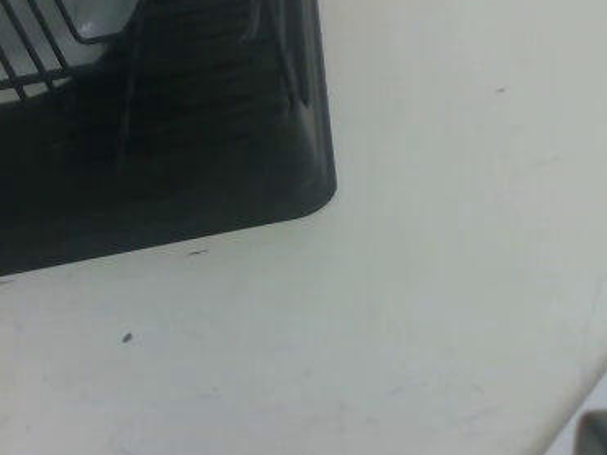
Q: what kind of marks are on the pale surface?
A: small dark specks and scuffs
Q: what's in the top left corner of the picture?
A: a dish rack
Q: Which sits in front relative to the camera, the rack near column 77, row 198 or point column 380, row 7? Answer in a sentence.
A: Between the rack near column 77, row 198 and point column 380, row 7, the one more in the foreground is the rack near column 77, row 198.
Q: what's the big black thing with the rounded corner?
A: a dish rack with a tray
